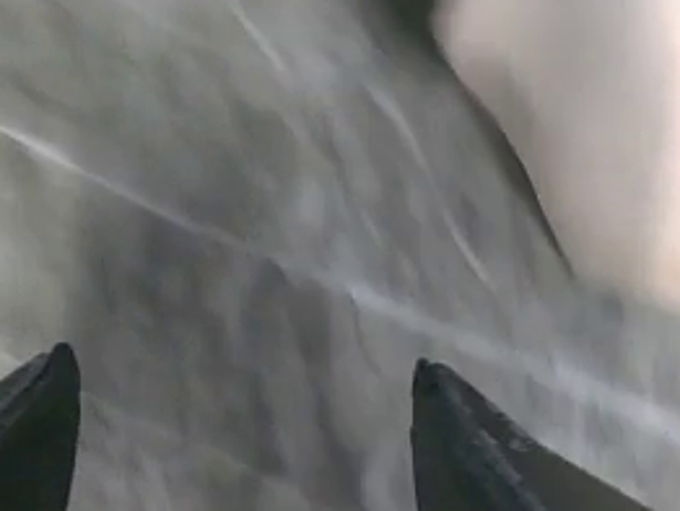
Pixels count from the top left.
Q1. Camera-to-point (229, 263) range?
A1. 199 mm

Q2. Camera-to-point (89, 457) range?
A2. 195 mm

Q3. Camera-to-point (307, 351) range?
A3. 200 mm

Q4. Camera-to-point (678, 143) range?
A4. 184 mm

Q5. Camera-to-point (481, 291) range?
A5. 203 mm

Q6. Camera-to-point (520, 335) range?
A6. 203 mm

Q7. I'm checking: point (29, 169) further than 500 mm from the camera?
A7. nope

